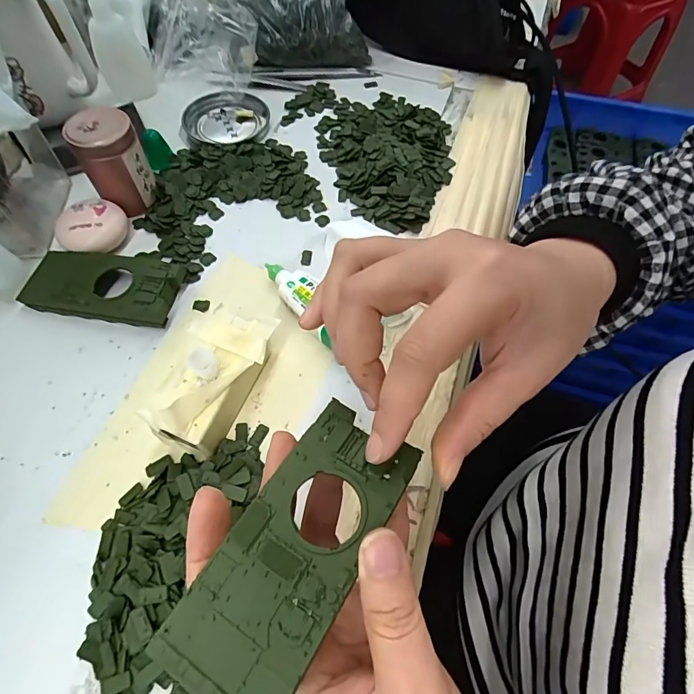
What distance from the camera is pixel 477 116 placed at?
0.406 metres

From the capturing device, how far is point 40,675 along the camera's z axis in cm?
19.8

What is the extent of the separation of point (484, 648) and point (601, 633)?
191 mm

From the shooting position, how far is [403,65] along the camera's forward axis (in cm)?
45.9

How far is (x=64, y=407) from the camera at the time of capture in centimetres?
26.1

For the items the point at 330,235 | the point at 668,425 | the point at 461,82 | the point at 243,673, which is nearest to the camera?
the point at 243,673

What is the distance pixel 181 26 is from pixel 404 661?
21.41 inches

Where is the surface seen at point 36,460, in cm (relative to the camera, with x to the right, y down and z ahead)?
(-18.1, 6.6, 24.5)

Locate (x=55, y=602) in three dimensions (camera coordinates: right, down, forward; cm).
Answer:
(-14.7, 12.9, 21.2)

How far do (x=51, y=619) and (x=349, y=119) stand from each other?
0.428 meters

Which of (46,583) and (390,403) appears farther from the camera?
(46,583)

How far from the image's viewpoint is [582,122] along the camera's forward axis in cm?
80.5

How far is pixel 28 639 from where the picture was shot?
0.672ft

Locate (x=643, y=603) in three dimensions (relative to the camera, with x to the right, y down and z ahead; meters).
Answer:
(0.121, 0.105, 0.172)

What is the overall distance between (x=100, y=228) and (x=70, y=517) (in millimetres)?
196

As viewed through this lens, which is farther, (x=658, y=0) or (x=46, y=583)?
(x=658, y=0)

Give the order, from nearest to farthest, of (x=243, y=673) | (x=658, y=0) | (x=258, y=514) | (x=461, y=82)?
1. (x=243, y=673)
2. (x=258, y=514)
3. (x=461, y=82)
4. (x=658, y=0)

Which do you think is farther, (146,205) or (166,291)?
(146,205)

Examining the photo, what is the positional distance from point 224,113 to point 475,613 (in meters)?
0.506

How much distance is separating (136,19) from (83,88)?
0.105m

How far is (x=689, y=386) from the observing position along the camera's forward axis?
0.647 ft

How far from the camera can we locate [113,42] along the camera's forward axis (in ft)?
1.227

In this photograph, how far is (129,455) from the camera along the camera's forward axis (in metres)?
0.248
